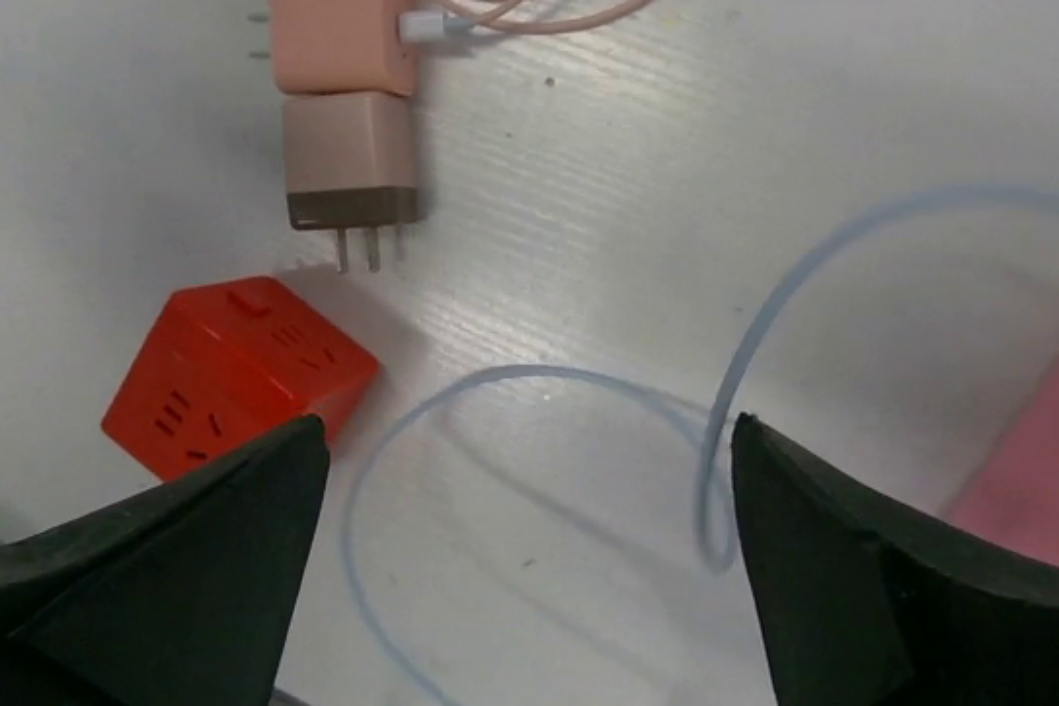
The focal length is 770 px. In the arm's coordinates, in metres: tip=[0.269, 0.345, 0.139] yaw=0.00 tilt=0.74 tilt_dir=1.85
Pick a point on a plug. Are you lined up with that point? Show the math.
Plug: pixel (352, 180)
Where the gripper would land if lowered vertically: (629, 333)
Error right in the picture: about -0.090 m
Error up in the picture: about 0.054 m
Picture right, in the arm's axes = (cos(yaw), sin(yaw)) = (cos(0.00), sin(0.00)) = (1.000, 0.000)
Picture up, in the arm's axes = (-sin(yaw), cos(yaw)) = (0.000, 1.000)
Move = error right * picture right + error up * picture up = -0.090 * (1.000, 0.000) + 0.054 * (0.000, 1.000) = (-0.090, 0.054) m
Target = tip + move = (0.269, 0.345) + (-0.090, 0.054) = (0.179, 0.399) m
Length of the move = sqrt((-0.090)^2 + 0.054^2) = 0.105 m
Lined up (within 0.02 m)? 0.105 >= 0.02, so no
